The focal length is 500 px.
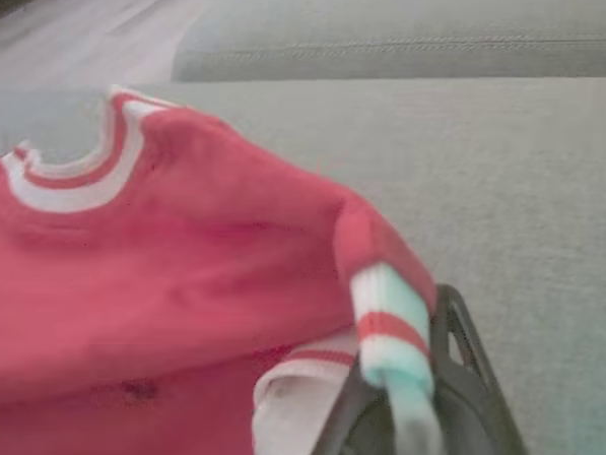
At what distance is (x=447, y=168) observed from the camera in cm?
22.7

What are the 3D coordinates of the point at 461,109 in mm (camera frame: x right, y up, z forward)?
(88, 67, 274)

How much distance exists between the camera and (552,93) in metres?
0.268

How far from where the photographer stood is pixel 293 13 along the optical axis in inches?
21.31

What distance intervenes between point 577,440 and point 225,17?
1.866 feet

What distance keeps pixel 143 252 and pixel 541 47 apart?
0.384 metres

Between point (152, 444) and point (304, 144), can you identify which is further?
point (304, 144)

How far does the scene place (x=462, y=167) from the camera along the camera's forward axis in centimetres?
22.6

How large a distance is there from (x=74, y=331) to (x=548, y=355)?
14.6 cm

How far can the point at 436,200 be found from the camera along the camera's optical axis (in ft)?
0.689

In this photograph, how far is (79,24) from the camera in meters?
2.060

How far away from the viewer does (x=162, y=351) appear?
0.153 metres

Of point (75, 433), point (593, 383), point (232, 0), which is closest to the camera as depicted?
point (593, 383)

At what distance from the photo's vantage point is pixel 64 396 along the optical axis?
0.531 feet

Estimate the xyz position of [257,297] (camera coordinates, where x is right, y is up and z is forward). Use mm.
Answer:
(-13, -21, 155)

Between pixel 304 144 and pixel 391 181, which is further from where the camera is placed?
pixel 304 144

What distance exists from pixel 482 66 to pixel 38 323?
39.9 centimetres
